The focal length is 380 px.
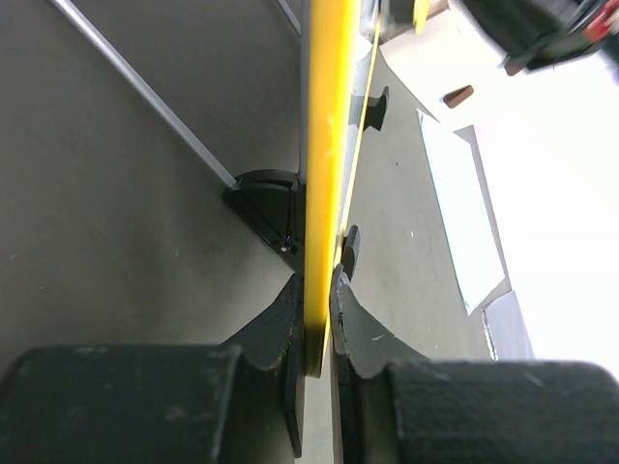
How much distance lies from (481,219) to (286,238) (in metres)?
0.56

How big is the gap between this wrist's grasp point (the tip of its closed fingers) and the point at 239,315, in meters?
0.04

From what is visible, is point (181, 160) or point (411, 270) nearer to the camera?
point (181, 160)

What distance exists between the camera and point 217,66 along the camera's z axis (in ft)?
0.61

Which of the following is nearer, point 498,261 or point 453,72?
point 453,72

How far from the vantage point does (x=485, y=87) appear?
49.0cm

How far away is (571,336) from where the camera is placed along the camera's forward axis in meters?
0.74

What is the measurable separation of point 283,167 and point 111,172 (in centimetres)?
10.2

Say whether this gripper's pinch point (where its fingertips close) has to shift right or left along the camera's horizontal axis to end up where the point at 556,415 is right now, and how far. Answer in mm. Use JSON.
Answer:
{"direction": "right", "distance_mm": 19}

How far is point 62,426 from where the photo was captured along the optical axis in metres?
0.03

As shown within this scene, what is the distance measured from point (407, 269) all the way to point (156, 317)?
24.5cm

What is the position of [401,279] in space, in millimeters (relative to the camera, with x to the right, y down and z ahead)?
(74, 40, 319)

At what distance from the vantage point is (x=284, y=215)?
17.0 cm

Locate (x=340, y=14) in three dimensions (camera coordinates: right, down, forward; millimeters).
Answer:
(4, -35, 61)

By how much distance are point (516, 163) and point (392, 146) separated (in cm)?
57.4

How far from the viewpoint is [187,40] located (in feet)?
0.57

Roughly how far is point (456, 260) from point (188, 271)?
392 millimetres

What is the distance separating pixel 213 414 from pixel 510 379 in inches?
1.04

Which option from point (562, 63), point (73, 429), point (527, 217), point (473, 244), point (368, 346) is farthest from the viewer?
point (527, 217)

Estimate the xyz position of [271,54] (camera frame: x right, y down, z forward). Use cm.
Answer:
(-2.6, -10.9, 22.9)

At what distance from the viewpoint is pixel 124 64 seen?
0.14 m

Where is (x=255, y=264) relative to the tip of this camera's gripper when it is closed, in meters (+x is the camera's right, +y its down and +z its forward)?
(-0.029, -0.004, 0.030)

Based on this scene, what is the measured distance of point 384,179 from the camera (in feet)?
1.10

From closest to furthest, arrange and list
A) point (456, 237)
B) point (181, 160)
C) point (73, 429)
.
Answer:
point (73, 429), point (181, 160), point (456, 237)

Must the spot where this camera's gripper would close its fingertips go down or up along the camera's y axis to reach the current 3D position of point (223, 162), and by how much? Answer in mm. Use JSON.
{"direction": "up", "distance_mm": 52}

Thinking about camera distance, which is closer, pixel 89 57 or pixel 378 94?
pixel 89 57

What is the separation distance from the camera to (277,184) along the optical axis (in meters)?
0.17
